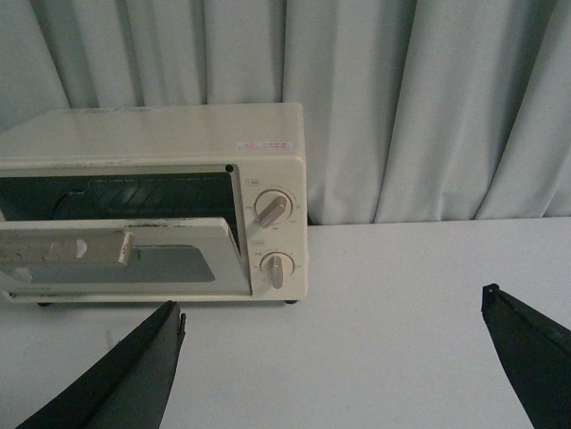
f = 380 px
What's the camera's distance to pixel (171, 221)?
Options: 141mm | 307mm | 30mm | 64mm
307mm
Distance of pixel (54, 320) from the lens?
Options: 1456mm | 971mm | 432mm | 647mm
432mm
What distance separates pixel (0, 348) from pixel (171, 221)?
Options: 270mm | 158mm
270mm
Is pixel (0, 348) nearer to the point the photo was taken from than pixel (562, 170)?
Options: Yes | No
Yes
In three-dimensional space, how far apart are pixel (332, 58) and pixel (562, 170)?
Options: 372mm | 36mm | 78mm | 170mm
372mm
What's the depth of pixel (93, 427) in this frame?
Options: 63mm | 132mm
63mm
